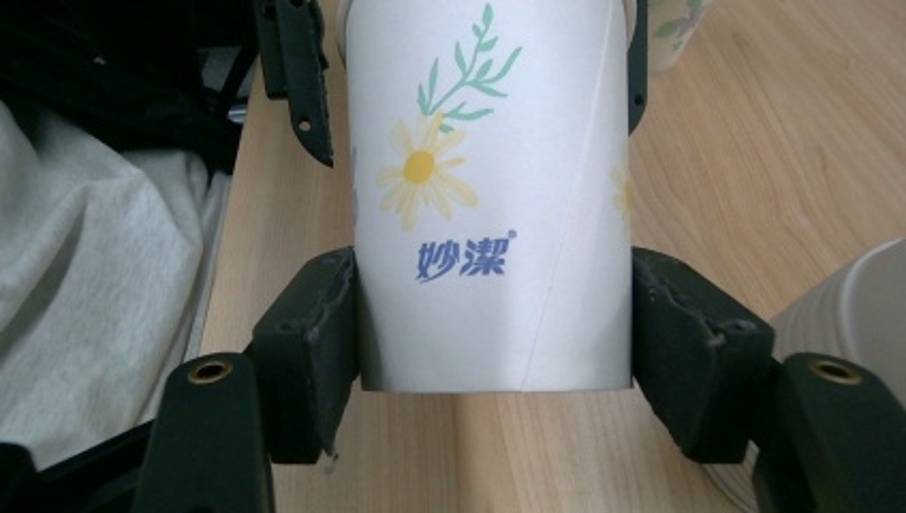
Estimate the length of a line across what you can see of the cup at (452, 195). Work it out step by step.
True size: about 5.0 cm
Edges: (355, 197), (626, 193)
Size in pixels = sqrt((626 - 355)^2 + (197 - 193)^2) = 271 px
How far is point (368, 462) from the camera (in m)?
0.19
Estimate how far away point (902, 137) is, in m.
0.28
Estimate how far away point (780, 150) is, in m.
0.28
